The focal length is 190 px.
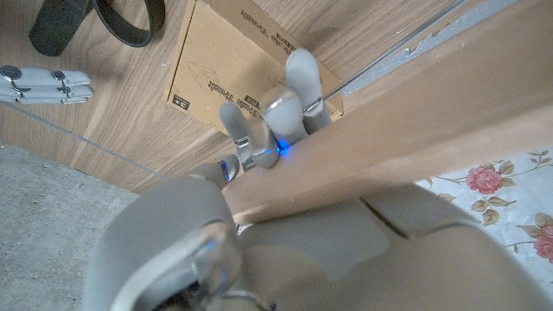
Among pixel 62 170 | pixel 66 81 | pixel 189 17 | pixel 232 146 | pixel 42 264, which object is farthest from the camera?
pixel 62 170

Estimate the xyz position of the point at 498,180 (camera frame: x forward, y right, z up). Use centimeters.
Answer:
(33.5, 39.5, -3.3)

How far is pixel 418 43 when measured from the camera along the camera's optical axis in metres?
0.240

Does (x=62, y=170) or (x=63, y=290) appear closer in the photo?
(x=63, y=290)

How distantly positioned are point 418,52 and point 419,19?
3.9cm

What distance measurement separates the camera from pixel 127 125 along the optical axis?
16.49 inches

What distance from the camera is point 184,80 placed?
0.776 ft

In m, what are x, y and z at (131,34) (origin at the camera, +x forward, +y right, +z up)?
(0.247, -0.180, 0.148)

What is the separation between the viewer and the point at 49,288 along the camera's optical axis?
0.514 m

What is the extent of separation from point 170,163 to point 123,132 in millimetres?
125

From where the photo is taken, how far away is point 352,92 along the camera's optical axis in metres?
0.302

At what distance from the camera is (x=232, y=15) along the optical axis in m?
0.188

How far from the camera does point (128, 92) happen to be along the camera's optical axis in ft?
1.138

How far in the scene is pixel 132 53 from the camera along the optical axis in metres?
0.289

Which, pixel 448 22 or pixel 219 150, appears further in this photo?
pixel 219 150

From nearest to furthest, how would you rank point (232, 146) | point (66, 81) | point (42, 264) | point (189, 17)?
point (189, 17), point (66, 81), point (232, 146), point (42, 264)

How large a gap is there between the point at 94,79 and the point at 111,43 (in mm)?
93

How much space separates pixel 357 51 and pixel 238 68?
0.526 feet

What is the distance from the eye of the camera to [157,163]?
0.534 meters

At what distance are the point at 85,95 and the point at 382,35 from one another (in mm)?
374

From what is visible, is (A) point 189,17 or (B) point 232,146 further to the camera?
(B) point 232,146

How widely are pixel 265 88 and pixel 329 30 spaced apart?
0.344 feet

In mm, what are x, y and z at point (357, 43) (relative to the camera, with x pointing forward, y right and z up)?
(247, 109, 138)
